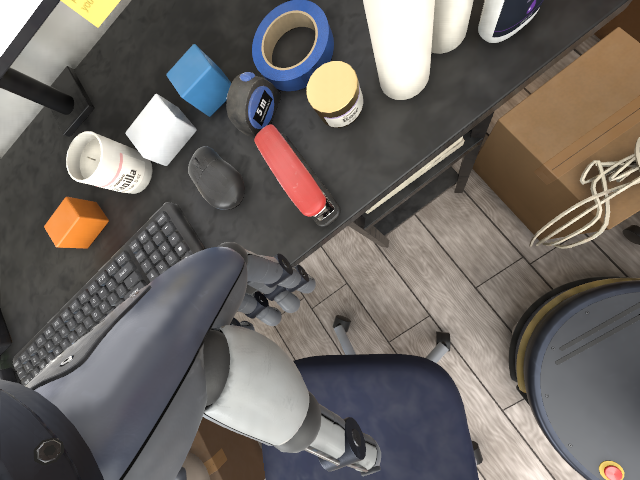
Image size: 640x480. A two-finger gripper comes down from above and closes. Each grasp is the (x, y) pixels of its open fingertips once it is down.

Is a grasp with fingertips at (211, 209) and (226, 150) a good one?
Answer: Yes

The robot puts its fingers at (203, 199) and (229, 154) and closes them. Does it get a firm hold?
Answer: Yes

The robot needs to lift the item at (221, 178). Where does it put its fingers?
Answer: [[200, 199], [239, 156]]

